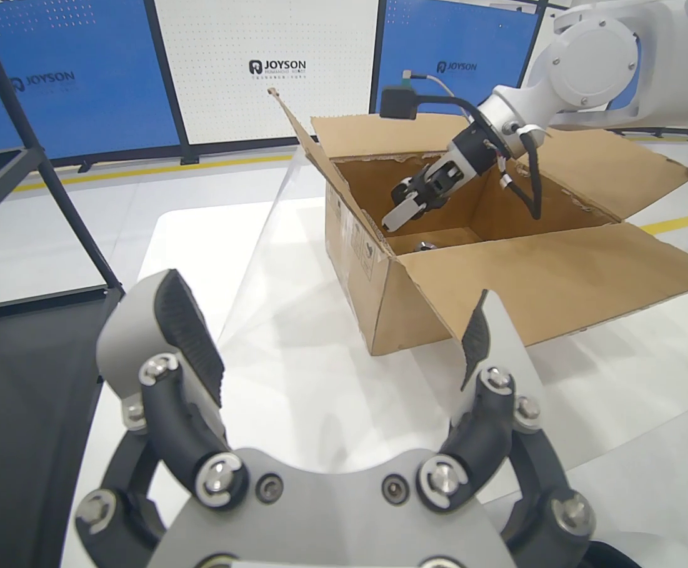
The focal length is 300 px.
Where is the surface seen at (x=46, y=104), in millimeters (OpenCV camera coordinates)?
(-1946, -1177, 1717)

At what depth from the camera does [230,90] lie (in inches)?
80.58

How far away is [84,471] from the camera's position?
0.865ft

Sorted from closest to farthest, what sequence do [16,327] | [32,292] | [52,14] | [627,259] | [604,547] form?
[627,259], [604,547], [16,327], [32,292], [52,14]

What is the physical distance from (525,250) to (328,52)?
2.46m

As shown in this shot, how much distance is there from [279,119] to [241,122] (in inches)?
11.61

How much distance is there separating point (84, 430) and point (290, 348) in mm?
425

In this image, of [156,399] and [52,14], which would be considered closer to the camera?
[156,399]

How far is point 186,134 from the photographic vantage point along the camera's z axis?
2.15m

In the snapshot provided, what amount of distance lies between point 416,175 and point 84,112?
2583 millimetres

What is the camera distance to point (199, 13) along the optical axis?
1705 mm

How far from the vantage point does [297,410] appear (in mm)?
322

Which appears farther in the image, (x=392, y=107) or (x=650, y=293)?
(x=392, y=107)

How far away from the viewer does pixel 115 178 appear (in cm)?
205.0

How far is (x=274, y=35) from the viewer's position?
6.278 ft

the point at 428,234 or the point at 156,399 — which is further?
the point at 428,234

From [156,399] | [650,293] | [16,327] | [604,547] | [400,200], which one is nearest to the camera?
[156,399]

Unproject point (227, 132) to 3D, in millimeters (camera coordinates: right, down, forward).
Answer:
(-906, -1182, 2233)

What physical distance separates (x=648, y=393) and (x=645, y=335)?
111 mm

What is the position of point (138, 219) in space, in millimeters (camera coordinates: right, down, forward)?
(-1220, -383, 1682)

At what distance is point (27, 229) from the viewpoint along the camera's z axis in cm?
154.4

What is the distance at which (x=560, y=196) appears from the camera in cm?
41.2

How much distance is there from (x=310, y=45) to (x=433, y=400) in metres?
2.50
